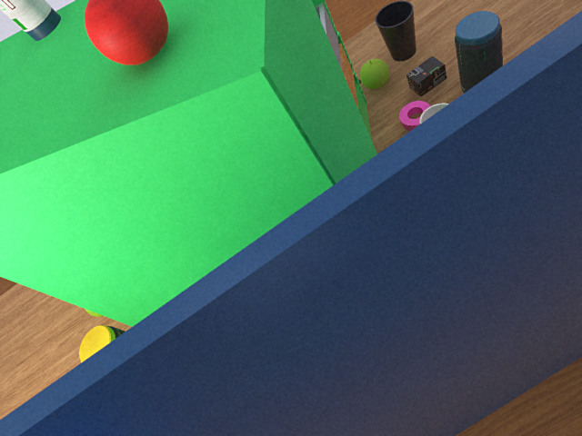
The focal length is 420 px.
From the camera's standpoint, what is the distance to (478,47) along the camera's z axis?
74.8cm

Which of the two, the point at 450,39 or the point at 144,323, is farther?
the point at 450,39

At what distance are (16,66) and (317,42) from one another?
0.383m

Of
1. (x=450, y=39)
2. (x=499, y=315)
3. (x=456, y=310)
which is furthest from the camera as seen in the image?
(x=450, y=39)

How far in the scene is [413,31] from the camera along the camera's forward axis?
36.72 inches

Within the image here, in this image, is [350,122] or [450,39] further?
[450,39]

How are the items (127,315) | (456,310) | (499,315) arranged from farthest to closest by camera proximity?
(127,315) > (499,315) > (456,310)

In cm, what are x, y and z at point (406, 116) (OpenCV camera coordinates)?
(24.2, -21.1, 88.2)

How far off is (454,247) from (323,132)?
179 mm

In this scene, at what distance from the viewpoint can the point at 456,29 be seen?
0.765 metres

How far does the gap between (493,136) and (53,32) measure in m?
0.543

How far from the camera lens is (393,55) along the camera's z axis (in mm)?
987

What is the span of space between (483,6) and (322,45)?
2.029ft

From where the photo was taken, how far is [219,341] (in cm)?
30.7

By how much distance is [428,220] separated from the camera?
31.3cm

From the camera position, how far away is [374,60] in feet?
3.098

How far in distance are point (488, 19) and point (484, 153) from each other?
597 mm

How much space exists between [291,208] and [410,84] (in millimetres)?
587

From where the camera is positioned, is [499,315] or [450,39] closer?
[499,315]

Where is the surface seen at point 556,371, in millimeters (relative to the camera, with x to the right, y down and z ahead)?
(796, 460, 1271)

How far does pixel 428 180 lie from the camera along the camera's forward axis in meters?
0.277

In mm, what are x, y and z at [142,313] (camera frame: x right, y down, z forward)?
(-270, 174, 768)

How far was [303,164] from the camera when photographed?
1.356ft
